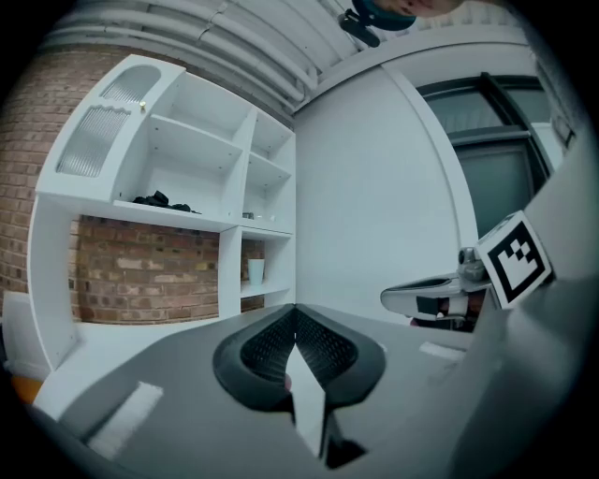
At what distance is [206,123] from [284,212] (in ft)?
2.284

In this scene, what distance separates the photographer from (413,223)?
62.6cm

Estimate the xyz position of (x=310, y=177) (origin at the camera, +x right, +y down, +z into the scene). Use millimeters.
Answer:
(97, -498, 1106)

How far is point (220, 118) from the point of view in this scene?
585 millimetres

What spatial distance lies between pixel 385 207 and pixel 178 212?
3.091 ft

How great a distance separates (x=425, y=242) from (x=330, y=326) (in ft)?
2.646

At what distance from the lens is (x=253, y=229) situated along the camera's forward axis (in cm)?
53.2

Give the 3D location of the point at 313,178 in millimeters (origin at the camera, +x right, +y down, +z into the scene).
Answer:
(118, -482, 1086)

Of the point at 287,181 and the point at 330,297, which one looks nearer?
the point at 287,181

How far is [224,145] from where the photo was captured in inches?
18.60

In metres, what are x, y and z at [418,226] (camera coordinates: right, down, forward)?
(0.626, -0.057, 0.605)

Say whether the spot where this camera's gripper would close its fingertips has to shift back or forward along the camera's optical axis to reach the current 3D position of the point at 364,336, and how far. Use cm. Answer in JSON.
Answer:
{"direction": "back", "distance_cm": 5.0}

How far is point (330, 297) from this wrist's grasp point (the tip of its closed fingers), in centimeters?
86.9

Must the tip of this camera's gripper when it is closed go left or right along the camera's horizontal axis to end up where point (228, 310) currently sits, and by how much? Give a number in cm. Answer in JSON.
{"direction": "left", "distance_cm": 28.4}

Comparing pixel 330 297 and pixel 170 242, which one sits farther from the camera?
pixel 330 297

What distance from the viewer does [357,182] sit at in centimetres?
84.5

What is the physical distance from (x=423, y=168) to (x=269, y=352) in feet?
3.258

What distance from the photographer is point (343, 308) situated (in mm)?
821

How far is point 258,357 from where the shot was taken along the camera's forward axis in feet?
0.206

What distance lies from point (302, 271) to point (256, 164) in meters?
0.789

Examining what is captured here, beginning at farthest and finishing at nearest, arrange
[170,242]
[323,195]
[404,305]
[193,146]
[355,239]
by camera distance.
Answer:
[323,195] → [355,239] → [170,242] → [193,146] → [404,305]

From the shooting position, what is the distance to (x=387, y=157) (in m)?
0.723

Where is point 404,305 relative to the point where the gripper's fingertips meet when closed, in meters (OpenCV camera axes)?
(0.105, 0.019, 0.011)

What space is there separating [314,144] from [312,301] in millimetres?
1300

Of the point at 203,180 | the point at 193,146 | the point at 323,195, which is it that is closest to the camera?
the point at 193,146

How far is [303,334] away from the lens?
0.093 metres
